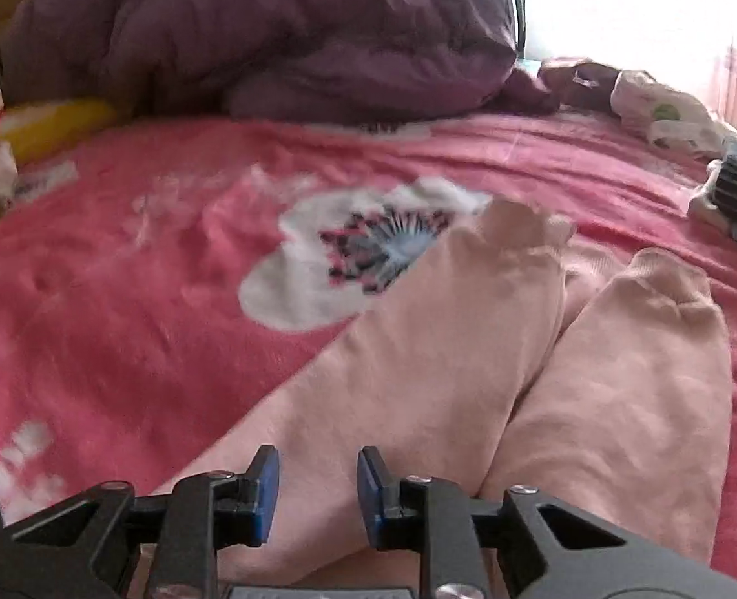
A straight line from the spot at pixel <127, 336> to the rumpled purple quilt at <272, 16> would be 574 mm long.
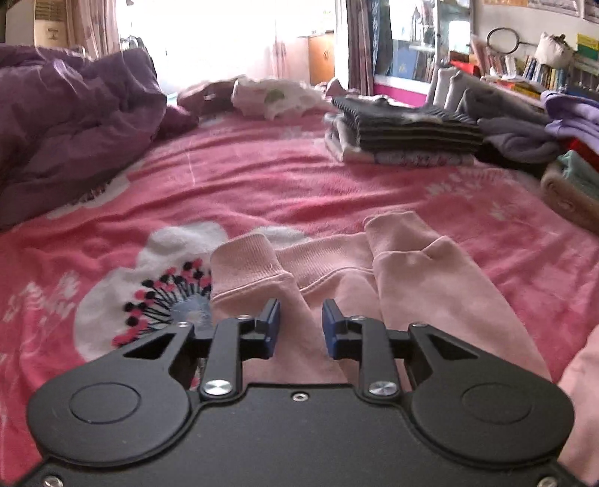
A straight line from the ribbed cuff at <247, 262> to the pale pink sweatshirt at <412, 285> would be 108 mm long.
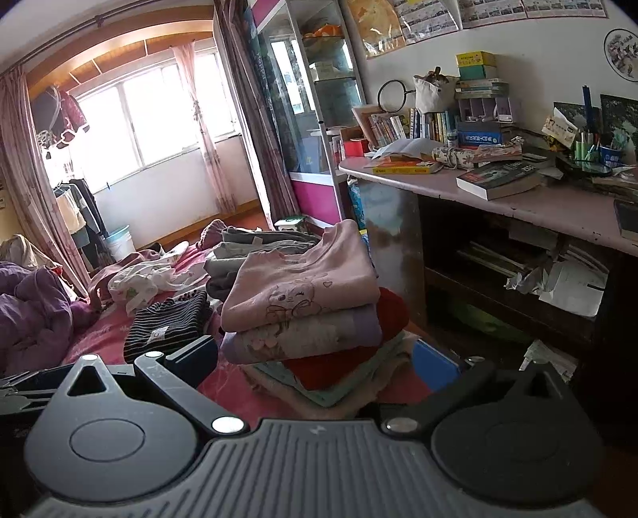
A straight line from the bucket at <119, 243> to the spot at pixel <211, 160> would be 1409 mm long.
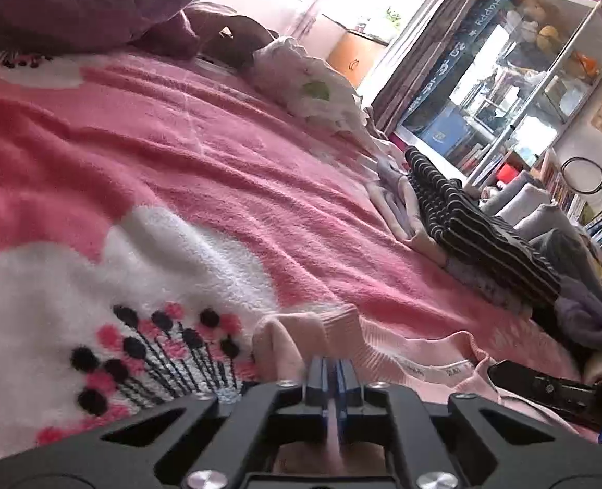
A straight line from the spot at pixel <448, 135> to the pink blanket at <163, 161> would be 1910 mm long.
